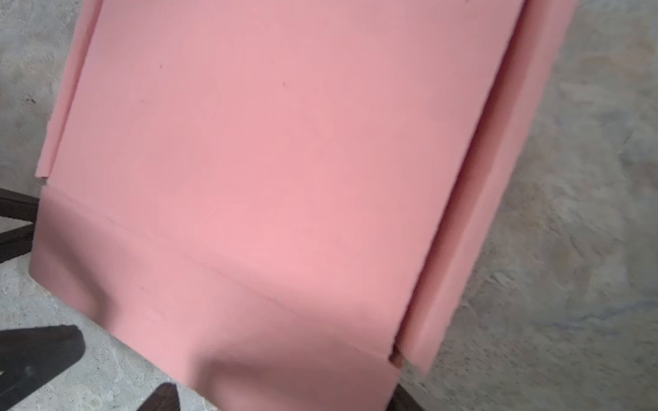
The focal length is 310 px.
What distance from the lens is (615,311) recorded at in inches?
4.55

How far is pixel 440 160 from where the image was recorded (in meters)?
0.086

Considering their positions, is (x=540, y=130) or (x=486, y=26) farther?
(x=540, y=130)

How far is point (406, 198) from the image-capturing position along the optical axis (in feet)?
0.282

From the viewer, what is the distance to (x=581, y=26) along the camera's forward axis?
0.128 meters

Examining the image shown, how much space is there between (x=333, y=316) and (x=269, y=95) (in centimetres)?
6.5

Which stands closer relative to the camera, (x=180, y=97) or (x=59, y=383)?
(x=180, y=97)

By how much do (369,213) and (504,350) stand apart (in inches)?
2.90

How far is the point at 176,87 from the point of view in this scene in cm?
10.2

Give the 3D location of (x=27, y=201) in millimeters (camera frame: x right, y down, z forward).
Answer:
(-135, -2, 115)

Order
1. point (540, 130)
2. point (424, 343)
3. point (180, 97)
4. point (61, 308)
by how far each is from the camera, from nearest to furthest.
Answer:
point (424, 343) < point (180, 97) < point (540, 130) < point (61, 308)

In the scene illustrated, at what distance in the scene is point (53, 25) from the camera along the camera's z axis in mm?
172

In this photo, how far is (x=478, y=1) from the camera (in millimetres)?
90

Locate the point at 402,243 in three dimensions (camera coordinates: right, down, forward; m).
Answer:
(0.018, 0.010, 0.085)

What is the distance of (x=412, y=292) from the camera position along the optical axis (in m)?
0.083

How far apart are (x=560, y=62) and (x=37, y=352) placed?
19.6cm

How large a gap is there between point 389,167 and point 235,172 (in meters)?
0.046

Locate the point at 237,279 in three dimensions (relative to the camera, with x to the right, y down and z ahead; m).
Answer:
(-0.029, 0.022, 0.091)

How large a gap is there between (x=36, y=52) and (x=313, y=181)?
0.218m

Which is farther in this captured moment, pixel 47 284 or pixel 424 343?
pixel 47 284

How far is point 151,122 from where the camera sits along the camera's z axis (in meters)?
0.103

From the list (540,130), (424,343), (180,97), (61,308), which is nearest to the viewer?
(424,343)

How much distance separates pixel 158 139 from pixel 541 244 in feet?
0.455
